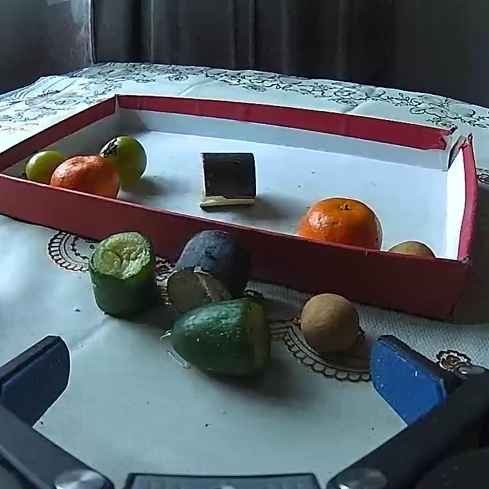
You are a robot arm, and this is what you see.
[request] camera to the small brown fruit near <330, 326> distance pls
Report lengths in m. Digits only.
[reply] 0.19
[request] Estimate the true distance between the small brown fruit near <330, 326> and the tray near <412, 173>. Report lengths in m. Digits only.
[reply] 0.21
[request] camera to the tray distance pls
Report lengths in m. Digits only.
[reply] 0.35
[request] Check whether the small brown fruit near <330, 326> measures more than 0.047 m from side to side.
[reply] no
